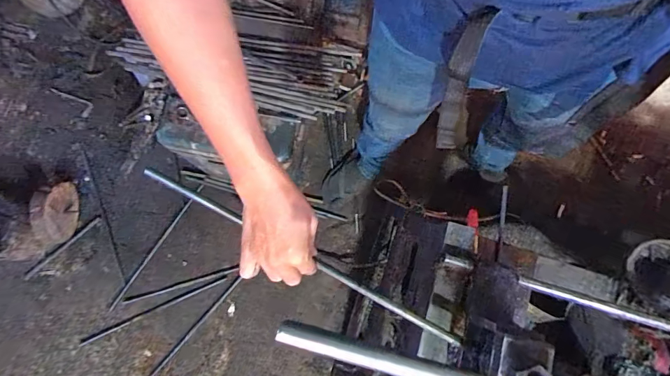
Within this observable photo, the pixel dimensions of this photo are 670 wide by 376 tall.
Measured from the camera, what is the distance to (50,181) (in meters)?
1.223

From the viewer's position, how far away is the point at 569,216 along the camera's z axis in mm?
1266

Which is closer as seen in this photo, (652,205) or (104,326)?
(104,326)

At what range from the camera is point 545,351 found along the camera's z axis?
0.399 m

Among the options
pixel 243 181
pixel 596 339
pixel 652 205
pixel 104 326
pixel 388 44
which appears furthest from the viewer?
pixel 652 205

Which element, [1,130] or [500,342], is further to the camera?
[1,130]

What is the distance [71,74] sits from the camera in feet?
4.273

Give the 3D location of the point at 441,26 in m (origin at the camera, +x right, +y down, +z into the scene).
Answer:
(0.109, -0.165, 0.405)

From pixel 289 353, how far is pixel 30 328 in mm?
787

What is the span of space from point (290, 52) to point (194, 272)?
2.357 feet

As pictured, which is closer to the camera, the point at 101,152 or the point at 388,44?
the point at 388,44

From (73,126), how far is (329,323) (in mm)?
1045

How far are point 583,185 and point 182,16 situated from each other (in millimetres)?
1346

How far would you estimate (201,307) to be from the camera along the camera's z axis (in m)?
1.190

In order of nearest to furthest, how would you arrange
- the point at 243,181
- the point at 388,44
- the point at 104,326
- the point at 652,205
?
the point at 243,181 → the point at 388,44 → the point at 104,326 → the point at 652,205

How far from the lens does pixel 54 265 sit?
1.216 meters

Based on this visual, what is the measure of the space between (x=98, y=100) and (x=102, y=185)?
291 millimetres

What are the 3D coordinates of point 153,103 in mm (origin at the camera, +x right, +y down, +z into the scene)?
(-410, -190, 894)

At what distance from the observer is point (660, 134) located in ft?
4.145

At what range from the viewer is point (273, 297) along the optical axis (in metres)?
1.203

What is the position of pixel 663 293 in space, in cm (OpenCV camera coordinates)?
(46.5, 14.9, 56.0)

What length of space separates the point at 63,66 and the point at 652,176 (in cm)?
196.8

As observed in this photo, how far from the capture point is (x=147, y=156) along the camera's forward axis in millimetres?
1231
